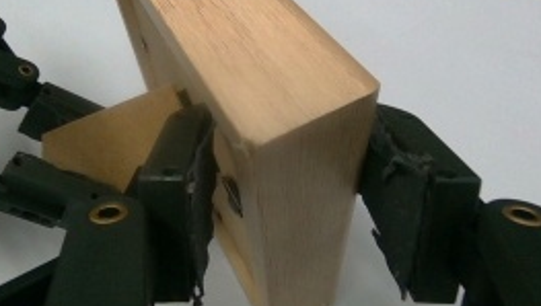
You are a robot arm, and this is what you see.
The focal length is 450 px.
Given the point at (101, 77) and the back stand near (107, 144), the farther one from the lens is the point at (101, 77).
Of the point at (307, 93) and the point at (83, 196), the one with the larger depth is the point at (83, 196).
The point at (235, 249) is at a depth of 165 millimeters.
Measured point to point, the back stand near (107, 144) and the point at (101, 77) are 117 millimeters apart.
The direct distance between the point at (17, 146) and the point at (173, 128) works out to 175 millimeters.
